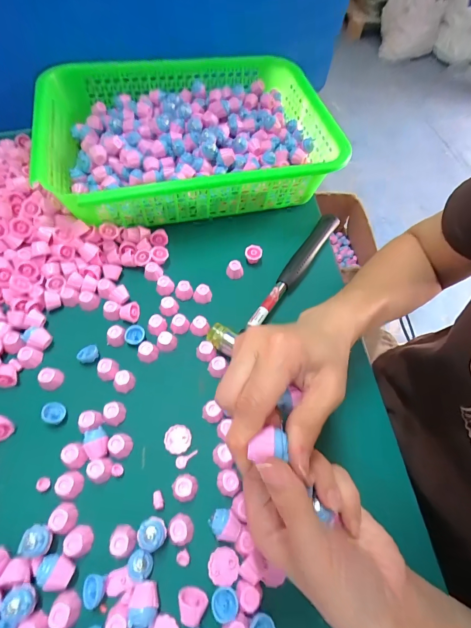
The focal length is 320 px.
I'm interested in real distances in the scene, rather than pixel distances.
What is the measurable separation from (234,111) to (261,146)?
92mm

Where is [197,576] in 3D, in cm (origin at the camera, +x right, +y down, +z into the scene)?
(-2.9, 20.0, 24.5)

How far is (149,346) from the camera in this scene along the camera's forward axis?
0.321 meters

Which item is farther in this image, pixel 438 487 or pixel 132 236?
pixel 132 236

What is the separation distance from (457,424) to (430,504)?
86 mm

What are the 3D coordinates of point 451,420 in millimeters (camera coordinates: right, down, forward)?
(168, 83, 250)

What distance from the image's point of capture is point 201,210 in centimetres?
39.9

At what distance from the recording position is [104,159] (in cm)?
38.5

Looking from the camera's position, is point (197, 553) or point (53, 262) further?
point (53, 262)

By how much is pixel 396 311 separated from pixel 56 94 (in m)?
0.494

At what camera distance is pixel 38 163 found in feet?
1.124

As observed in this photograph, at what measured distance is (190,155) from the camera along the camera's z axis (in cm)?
38.9

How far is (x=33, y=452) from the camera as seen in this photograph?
0.929 feet

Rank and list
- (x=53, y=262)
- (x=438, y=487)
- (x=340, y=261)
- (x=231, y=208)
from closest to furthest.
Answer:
1. (x=438, y=487)
2. (x=53, y=262)
3. (x=231, y=208)
4. (x=340, y=261)

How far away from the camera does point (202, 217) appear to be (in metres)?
0.413

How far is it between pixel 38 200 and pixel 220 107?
0.271 meters

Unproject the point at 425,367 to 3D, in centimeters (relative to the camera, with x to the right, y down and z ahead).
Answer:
(16.2, 4.6, 27.4)

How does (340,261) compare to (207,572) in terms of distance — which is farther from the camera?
(340,261)

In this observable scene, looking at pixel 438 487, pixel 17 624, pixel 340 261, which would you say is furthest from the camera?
pixel 340 261

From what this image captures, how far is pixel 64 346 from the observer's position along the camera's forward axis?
13.01 inches

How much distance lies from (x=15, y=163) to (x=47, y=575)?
44.8 cm

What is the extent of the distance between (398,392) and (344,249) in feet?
2.418

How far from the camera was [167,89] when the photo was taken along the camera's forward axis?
1.567ft
